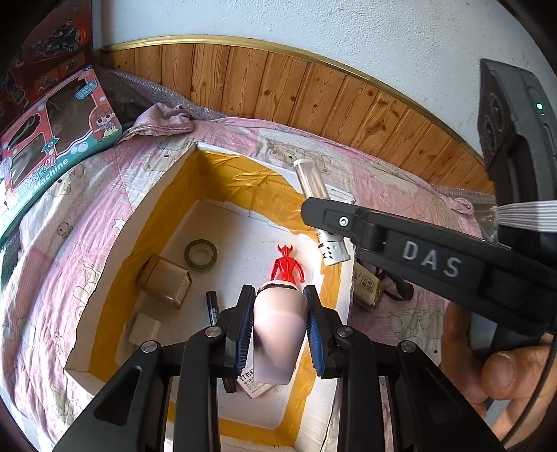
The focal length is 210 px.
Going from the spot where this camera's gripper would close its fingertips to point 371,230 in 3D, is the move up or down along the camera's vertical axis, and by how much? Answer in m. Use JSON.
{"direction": "up", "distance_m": 0.036}

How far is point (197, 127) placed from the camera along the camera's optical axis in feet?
1.50

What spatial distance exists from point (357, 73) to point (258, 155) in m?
0.31

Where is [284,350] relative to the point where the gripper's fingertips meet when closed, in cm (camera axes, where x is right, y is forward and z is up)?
(0.3, -4.2, -1.9)

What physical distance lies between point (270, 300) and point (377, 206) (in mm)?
447

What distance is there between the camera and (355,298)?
1.010 feet

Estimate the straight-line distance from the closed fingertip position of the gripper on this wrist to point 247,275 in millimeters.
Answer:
176

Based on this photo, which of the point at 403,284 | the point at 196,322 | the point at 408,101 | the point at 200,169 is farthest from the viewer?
the point at 408,101

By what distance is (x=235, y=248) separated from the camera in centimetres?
31.7

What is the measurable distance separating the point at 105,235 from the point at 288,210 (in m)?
0.30

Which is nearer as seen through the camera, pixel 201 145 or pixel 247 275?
pixel 201 145

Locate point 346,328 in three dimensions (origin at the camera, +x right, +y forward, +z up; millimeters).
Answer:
(28, 80, -39)

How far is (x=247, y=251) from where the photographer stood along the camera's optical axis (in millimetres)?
319

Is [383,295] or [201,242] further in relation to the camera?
[383,295]

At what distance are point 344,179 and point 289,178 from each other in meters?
0.26

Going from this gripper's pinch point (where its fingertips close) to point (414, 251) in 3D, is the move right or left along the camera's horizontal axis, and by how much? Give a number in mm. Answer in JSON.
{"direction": "right", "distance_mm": 39}

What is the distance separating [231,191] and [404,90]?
49.2 centimetres

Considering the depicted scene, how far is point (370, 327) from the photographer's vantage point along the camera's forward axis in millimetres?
296

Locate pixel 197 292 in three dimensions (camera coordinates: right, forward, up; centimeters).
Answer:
(-10.9, 26.7, -7.7)

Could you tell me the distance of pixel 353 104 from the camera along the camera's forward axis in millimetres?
436

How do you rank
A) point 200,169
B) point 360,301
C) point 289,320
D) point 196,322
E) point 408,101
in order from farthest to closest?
point 408,101 > point 360,301 > point 200,169 > point 196,322 > point 289,320

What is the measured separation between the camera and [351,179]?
48.8cm

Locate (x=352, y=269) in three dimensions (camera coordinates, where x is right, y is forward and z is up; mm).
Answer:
(72, 197, -33)

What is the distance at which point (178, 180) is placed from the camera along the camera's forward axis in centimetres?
24.4

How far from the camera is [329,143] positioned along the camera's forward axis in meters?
0.52

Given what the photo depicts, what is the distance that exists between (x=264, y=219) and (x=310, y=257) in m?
0.10
